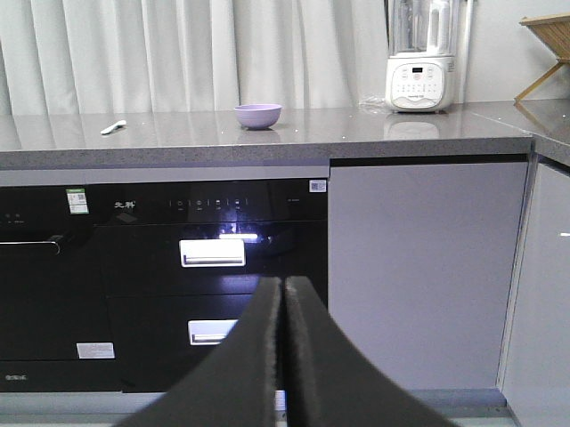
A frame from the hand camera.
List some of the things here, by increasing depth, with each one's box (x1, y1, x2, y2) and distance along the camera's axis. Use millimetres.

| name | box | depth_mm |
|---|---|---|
| purple bowl | [234, 104, 281, 129] | 1196 |
| wooden rack | [515, 12, 570, 102] | 1270 |
| clear plastic bag | [359, 95, 393, 114] | 1548 |
| white curtain | [0, 0, 387, 115] | 1591 |

